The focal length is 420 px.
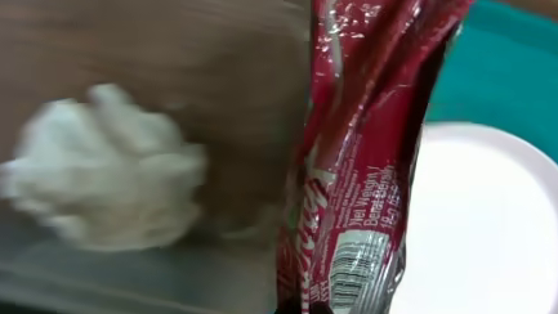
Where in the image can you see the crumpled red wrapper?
[369, 131]

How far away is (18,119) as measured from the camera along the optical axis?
26.3 centimetres

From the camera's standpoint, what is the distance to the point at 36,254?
267mm

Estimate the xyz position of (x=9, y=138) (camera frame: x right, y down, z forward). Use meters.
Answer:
(-0.163, -0.011, 0.263)

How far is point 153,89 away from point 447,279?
0.735 feet

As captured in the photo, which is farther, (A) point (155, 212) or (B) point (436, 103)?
(B) point (436, 103)

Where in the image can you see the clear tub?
(85, 286)

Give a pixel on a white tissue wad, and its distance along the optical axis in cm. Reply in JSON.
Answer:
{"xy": [103, 183], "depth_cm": 23.0}

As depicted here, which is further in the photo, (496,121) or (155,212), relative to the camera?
(496,121)

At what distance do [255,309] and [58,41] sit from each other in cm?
20.5

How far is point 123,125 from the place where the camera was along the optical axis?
24.3 cm

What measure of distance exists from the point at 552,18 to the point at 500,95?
0.06 metres

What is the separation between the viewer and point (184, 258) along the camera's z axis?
268mm

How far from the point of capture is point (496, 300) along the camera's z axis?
0.27 metres

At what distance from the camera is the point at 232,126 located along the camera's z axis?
26.4 cm

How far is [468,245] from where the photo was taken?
265 millimetres

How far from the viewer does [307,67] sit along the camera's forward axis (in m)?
0.26

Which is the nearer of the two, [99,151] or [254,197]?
[99,151]

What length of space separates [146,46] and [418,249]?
0.21m

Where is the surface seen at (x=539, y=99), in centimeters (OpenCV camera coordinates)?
(17.1, -3.8, 26.4)
